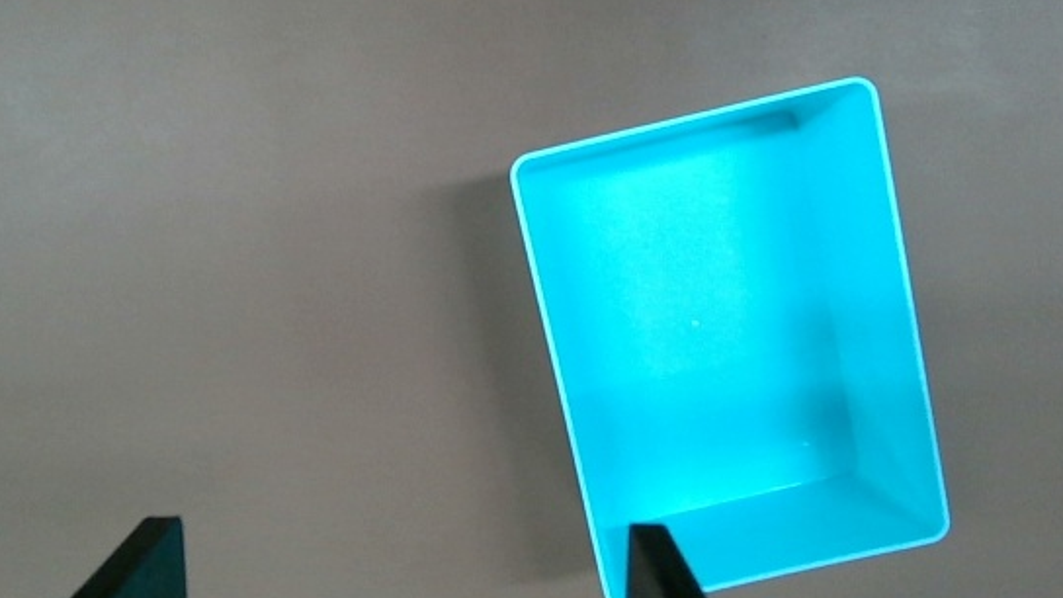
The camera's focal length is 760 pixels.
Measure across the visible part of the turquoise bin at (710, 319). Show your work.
Real size: about 25.5 cm
Edge pixels: (557, 383), (914, 306)
Size in the image = sqrt((914 - 557)^2 + (383 - 306)^2) = 365 px
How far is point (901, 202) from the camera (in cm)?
58.6
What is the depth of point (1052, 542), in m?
0.61
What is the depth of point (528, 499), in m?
0.61
